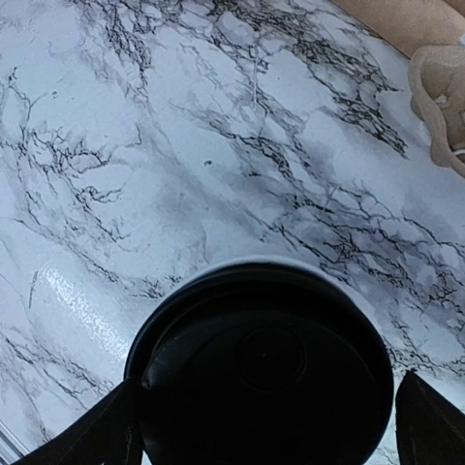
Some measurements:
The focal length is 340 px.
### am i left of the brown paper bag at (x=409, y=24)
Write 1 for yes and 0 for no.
1

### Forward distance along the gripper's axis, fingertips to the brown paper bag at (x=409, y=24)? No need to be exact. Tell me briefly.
About 20 centimetres along the axis.

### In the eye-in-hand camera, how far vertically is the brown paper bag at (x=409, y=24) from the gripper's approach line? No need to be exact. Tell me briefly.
Just 14 centimetres up.

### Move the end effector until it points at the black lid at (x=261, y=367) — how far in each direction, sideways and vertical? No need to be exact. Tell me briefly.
0 centimetres left and 2 centimetres up should do it.

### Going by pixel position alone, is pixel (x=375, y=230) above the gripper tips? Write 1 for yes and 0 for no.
1.

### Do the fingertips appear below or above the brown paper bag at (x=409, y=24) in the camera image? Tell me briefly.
In the camera image, the fingertips are below the brown paper bag at (x=409, y=24).

